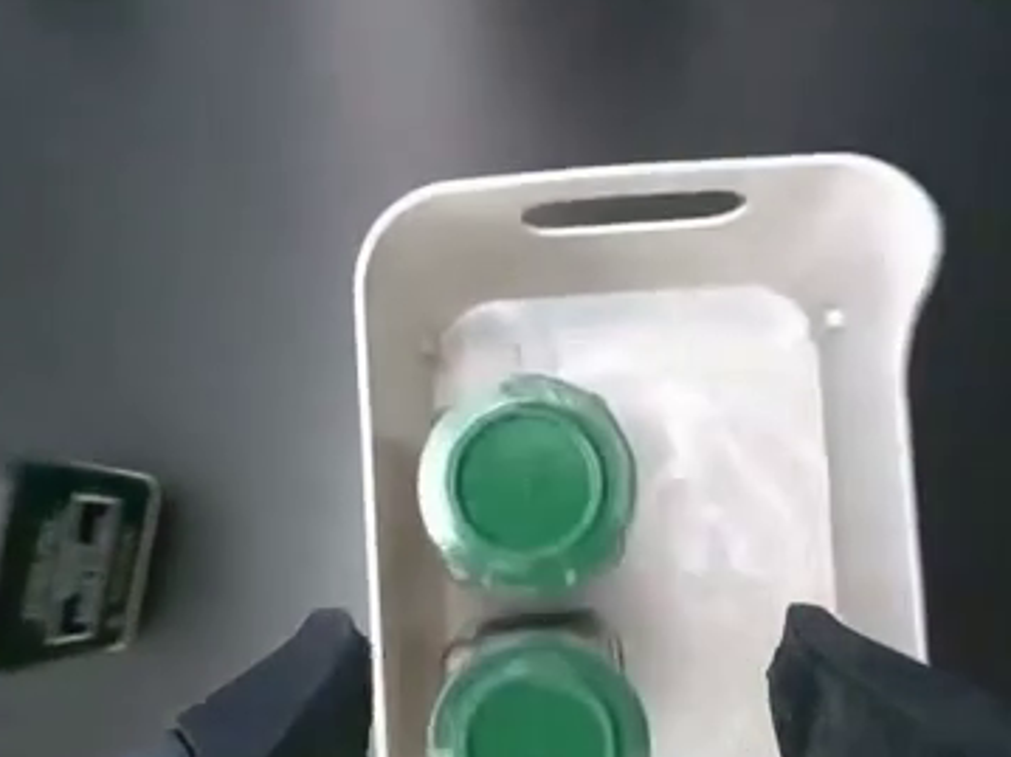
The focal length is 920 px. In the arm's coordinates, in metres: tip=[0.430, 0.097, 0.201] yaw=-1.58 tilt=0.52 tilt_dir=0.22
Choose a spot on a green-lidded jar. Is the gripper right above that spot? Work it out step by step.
Green-lidded jar: pixel (528, 451)
Going straight down, the gripper lands at: (585, 654)
Offset right in the picture ≈ -0.011 m
Offset up in the picture ≈ 0.040 m
Picture right, in the arm's axes = (cos(yaw), sin(yaw)) = (cos(-1.58), sin(-1.58)) = (-0.009, -1.000)
Picture up, in the arm's axes = (-sin(yaw), cos(yaw)) = (1.000, -0.009)
Move = offset right * picture right + offset up * picture up = -0.011 * (-0.009, -1.000) + 0.040 * (1.000, -0.009) = (0.040, 0.011) m
New position = tip + move = (0.430, 0.097) + (0.040, 0.011) = (0.470, 0.108) m
Length of the move = sqrt(0.040^2 + 0.011^2) = 0.041 m
Lined up (within 0.02 m)? 0.041 >= 0.02, so no
